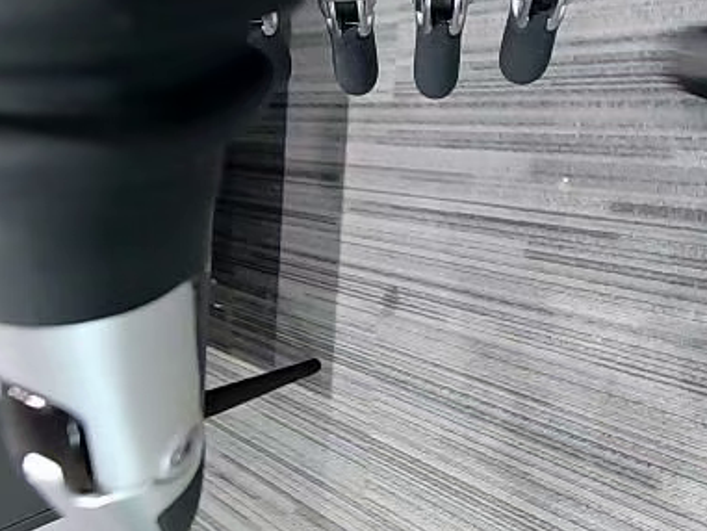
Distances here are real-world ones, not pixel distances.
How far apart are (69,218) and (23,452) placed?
0.04 metres

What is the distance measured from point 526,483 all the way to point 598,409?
146 millimetres

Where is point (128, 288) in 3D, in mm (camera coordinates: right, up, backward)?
(-26, -3, -70)

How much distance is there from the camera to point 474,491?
0.80 metres

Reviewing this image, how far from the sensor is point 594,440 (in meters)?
0.67

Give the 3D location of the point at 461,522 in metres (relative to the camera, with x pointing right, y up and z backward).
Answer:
(0.146, -0.347, -0.819)

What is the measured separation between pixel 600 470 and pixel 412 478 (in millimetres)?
284

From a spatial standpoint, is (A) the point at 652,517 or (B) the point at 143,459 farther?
(A) the point at 652,517

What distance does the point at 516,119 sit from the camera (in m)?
0.69

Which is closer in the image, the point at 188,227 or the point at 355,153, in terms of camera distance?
the point at 188,227

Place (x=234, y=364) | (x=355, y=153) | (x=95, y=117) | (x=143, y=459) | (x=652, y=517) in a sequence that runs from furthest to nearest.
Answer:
(x=234, y=364) → (x=355, y=153) → (x=652, y=517) → (x=143, y=459) → (x=95, y=117)

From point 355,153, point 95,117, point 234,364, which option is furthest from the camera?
point 234,364

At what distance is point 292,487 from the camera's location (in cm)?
107.2

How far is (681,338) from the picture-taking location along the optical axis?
23.41 inches

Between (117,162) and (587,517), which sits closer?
(117,162)

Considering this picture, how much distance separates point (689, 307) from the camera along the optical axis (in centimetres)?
58.5

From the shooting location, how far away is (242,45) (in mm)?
66

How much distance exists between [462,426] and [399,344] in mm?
142

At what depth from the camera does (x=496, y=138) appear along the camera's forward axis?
0.71 meters

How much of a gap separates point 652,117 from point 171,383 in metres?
0.62

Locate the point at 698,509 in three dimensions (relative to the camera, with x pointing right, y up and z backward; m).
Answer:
(0.353, -0.249, -0.607)

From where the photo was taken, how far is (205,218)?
0.08 metres

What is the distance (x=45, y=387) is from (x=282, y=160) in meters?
0.95
